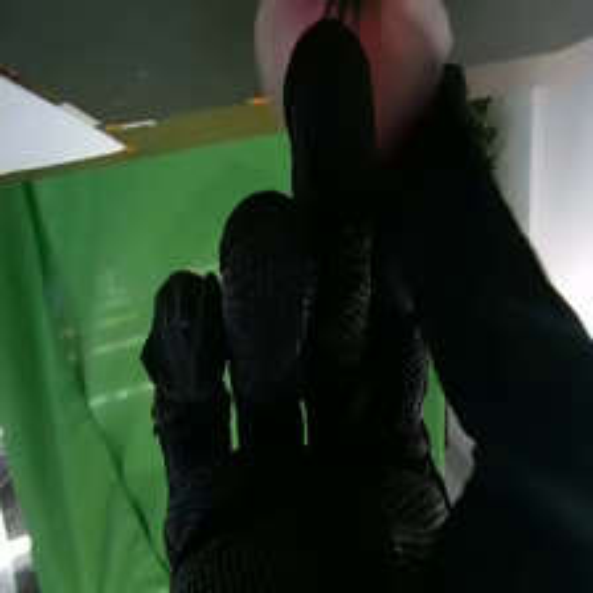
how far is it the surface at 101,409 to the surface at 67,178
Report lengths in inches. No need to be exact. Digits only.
19
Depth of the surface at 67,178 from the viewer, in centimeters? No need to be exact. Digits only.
106
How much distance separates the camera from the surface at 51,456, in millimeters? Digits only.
1119
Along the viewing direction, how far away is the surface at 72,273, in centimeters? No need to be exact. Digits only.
108
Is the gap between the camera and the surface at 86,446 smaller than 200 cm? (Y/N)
Y
